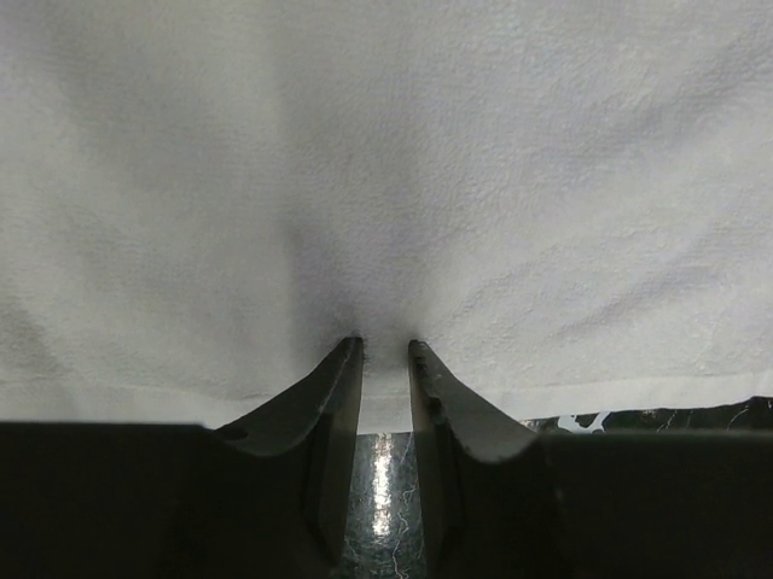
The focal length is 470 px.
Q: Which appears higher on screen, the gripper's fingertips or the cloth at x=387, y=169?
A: the cloth at x=387, y=169
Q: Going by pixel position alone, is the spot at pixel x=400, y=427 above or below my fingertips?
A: below
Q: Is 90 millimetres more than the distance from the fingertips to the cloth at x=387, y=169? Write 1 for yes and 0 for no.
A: 1
